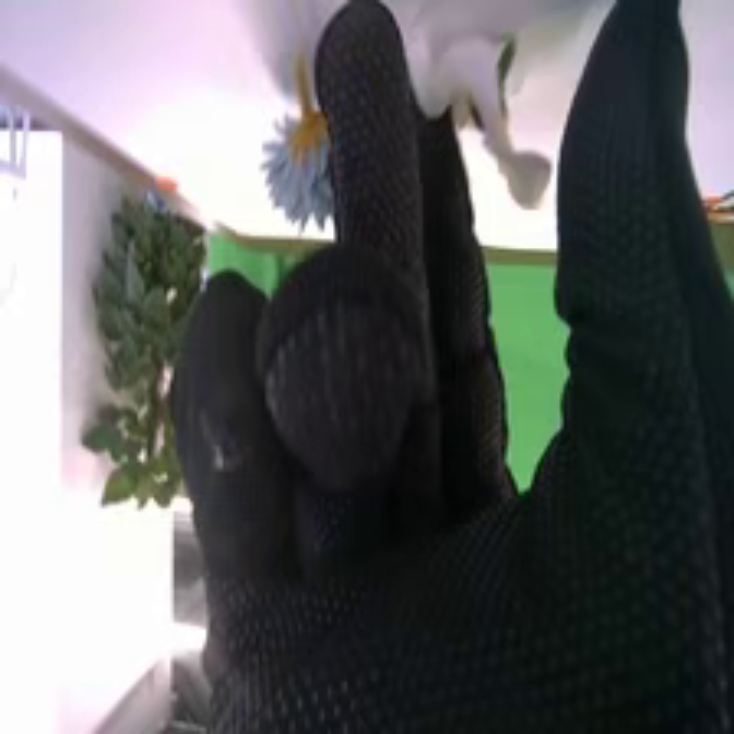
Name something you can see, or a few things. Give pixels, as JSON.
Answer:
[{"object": "pale blue flower", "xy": [303, 168]}]

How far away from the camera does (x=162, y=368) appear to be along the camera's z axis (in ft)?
6.57
